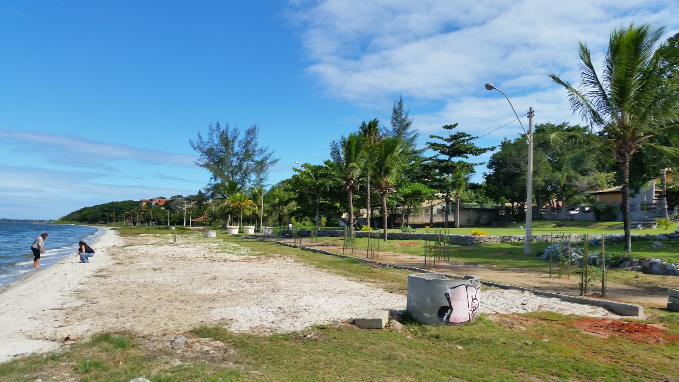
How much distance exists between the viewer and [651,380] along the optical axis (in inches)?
193

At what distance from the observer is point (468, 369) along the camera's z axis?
17.2ft

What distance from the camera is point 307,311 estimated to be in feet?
27.3

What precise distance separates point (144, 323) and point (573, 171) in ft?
146

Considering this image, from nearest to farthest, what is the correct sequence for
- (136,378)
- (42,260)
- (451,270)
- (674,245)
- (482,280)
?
(136,378), (482,280), (451,270), (674,245), (42,260)

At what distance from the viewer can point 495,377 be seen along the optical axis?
4941 millimetres

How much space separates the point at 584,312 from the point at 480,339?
336 centimetres

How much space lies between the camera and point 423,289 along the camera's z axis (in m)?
7.21

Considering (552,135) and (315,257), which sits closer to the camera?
(552,135)

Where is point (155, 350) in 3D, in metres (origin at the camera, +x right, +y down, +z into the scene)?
(-2.54, 2.20, 5.96)

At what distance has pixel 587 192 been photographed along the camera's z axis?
144 ft

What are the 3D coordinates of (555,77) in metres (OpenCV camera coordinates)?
(8.63, -4.56, 17.30)

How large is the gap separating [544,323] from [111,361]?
6.74 meters

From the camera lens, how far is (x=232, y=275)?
14031 mm

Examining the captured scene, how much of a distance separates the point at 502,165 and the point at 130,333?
48001mm

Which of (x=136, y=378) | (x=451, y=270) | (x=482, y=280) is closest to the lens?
(x=136, y=378)

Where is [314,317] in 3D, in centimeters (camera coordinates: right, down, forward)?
(-46, 230, 785)

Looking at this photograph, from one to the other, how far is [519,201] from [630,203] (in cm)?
1259

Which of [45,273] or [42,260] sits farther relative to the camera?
[42,260]

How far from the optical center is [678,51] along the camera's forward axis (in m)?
15.5

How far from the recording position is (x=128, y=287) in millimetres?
11586

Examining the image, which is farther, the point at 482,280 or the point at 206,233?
the point at 206,233

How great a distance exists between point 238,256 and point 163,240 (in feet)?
59.2
